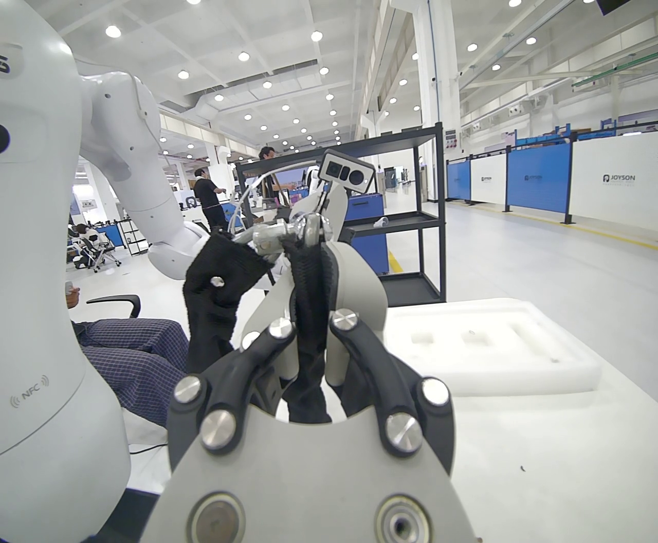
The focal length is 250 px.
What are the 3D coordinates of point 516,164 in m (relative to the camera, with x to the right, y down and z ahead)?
(2.825, -1.407, 3.310)

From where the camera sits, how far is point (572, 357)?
1.096ft

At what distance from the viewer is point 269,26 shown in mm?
3961

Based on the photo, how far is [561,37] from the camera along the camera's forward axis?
3.632 meters

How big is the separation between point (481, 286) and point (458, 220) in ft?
7.577

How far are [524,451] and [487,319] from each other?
0.795 feet

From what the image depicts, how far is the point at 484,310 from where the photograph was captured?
489mm

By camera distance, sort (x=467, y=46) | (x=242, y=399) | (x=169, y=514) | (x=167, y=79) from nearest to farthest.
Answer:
(x=169, y=514), (x=242, y=399), (x=467, y=46), (x=167, y=79)

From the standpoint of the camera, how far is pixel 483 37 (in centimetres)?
407.8

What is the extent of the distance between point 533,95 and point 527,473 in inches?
256.46

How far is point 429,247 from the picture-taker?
8.779 ft

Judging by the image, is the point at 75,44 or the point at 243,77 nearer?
the point at 75,44

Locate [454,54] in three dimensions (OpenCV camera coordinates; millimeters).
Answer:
(1876, -2857, 3137)

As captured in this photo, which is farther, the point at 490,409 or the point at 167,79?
the point at 167,79

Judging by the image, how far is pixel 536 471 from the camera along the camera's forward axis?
24.7 centimetres

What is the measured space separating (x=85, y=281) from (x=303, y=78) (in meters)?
5.853

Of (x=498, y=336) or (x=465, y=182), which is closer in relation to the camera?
(x=498, y=336)

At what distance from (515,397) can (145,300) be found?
3162mm

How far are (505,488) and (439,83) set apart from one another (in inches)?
172.88

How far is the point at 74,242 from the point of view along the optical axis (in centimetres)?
437.1

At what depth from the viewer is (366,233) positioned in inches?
40.25

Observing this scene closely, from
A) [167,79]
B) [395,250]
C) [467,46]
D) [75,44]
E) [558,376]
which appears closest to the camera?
[558,376]

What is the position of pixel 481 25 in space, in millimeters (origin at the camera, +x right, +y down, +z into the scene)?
(2849, -4109, 3821)
